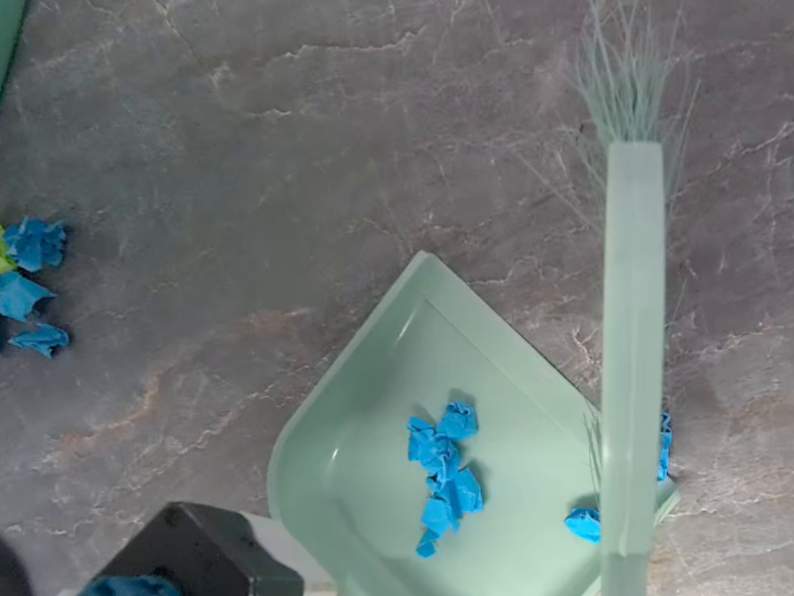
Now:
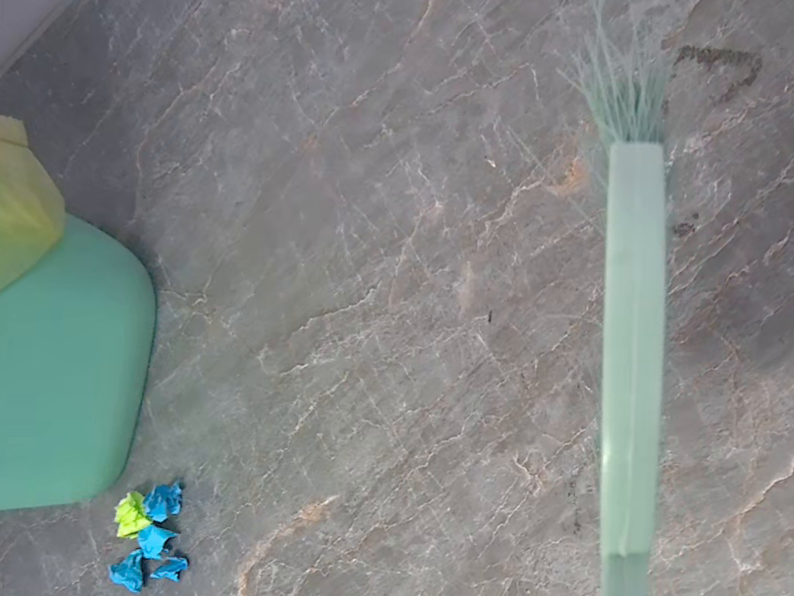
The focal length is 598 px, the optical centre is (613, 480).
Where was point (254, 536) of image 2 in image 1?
[176, 330]
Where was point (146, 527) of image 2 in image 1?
[6, 272]
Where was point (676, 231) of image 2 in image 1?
out of view
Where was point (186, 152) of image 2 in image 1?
out of view
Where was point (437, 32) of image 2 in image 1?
out of view
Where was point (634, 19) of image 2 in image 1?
out of view
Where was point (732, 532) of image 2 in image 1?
out of view
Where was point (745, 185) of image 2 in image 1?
out of view
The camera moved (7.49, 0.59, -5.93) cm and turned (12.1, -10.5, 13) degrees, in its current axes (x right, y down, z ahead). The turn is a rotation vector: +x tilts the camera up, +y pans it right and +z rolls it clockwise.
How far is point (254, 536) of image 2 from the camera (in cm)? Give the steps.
Match in image 1: (176, 330)
Lens distortion: small, but non-square pixels can throw off triangulation
Depth ≈ 38.8 cm
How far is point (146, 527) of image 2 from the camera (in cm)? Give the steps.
Match in image 1: (6, 272)
Lens distortion: small, but non-square pixels can throw off triangulation
Depth ≈ 41.5 cm
